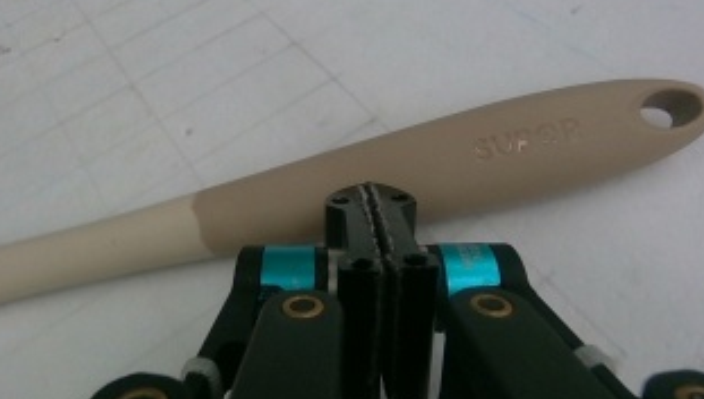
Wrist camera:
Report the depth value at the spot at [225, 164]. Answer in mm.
It's about 130 millimetres away.
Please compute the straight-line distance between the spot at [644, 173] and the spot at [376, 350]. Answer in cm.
Estimated: 8.6 centimetres.
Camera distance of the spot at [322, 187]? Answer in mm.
I'd estimate 101 millimetres.
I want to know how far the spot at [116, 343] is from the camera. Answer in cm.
Close to 10.2 centimetres.
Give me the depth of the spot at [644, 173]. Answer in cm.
The camera is 12.3 centimetres from the spot at [644, 173].
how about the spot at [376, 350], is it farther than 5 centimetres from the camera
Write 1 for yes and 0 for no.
1
